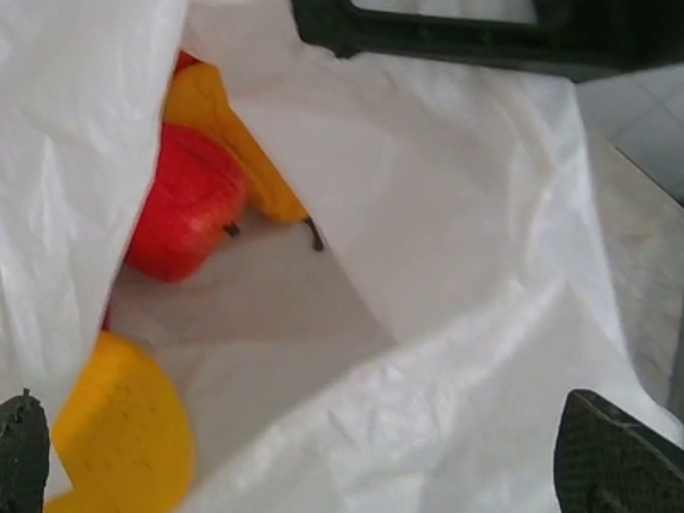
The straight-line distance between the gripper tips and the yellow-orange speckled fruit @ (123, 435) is 10 centimeters.
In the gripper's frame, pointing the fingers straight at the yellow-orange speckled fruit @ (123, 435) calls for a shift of 5 centimeters to the left and 6 centimeters down.
